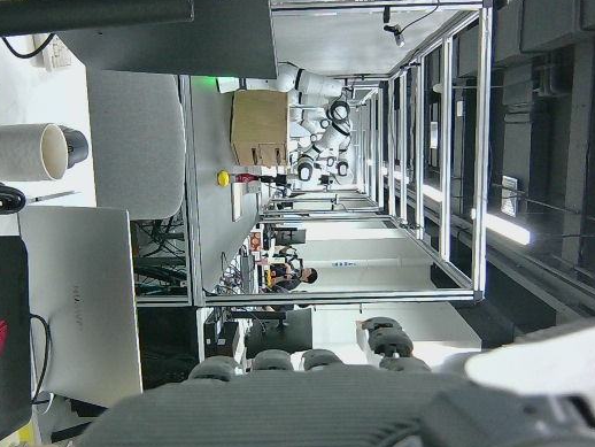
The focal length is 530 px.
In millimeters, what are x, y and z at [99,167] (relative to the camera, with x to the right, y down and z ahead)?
(-451, -128, 1207)

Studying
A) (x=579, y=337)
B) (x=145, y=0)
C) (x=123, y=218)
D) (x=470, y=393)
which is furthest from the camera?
(x=123, y=218)

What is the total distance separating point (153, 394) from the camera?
0.335 ft

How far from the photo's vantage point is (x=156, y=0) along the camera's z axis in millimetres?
571

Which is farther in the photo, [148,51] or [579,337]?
[148,51]

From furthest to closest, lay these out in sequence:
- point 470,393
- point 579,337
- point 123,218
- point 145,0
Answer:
1. point 123,218
2. point 145,0
3. point 579,337
4. point 470,393

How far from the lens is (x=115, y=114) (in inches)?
46.08

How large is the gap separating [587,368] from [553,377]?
13 mm

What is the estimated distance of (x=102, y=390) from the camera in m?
0.87

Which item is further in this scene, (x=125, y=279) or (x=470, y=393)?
(x=125, y=279)

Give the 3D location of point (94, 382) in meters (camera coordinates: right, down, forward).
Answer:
(-0.336, 0.263, 0.870)

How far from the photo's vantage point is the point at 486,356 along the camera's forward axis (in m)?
0.19

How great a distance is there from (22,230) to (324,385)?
88.0 centimetres

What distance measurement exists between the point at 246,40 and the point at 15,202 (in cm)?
38.3

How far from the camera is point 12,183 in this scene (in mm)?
787

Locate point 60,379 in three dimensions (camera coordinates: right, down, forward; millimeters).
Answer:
(-399, 263, 883)

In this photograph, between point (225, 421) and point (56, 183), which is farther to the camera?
point (56, 183)

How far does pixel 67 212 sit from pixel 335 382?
0.82 m

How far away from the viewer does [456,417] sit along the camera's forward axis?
0.278 ft

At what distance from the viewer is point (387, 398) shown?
0.325ft

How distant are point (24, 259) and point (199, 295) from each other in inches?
47.36

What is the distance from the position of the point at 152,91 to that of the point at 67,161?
41.1 centimetres

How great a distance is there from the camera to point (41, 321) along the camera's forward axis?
871 millimetres
